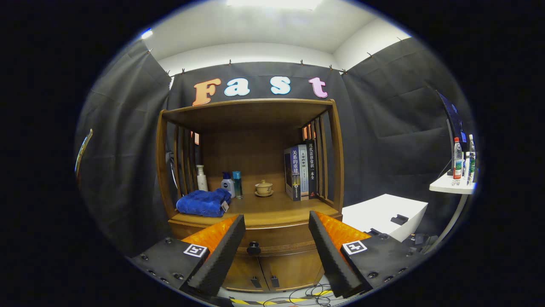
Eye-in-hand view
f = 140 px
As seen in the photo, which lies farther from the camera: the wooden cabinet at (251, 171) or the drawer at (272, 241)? The wooden cabinet.
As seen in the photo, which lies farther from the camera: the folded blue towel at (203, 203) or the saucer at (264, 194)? The saucer.
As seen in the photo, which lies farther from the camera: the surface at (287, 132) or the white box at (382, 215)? The surface at (287, 132).
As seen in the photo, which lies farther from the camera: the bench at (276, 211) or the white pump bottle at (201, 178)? The white pump bottle.
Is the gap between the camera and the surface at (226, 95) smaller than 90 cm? No.
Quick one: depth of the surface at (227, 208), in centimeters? ~47.3 cm.
